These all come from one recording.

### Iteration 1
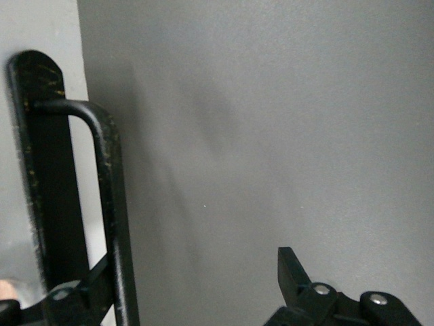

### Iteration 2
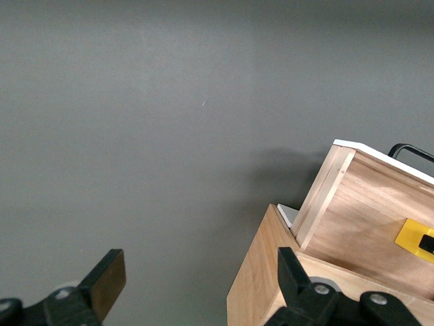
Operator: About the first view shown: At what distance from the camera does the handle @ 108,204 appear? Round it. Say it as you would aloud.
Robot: eleven centimetres
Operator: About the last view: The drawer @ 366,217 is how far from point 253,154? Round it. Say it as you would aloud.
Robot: twenty-four centimetres
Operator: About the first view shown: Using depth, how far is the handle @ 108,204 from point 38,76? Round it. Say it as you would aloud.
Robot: seven centimetres
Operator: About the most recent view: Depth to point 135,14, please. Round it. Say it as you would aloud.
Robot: forty-nine centimetres
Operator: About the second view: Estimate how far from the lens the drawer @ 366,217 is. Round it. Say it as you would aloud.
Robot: forty-five centimetres
